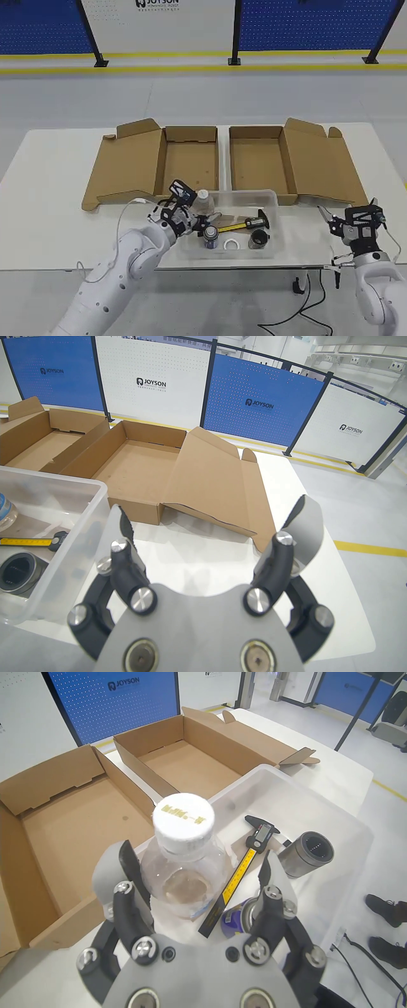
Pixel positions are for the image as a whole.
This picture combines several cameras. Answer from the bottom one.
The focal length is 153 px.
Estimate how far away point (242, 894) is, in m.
0.24
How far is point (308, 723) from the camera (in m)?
2.61
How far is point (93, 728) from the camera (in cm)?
172.2
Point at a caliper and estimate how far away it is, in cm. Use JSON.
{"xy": [238, 875], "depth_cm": 24.4}
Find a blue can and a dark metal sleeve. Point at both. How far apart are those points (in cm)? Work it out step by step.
Blue can: at (233, 923), depth ≈ 16.1 cm
Dark metal sleeve: at (306, 857), depth ≈ 20.3 cm
Difference in the image plane ≈ 12.8 cm
Depth difference = 20.3 - 16.1 = 4.2 cm
Total distance = √(difference in the image plane² + depth difference²) = √(12.8² + 4.2²) = 13.5 cm
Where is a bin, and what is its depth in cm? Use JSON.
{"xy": [318, 797], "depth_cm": 22.6}
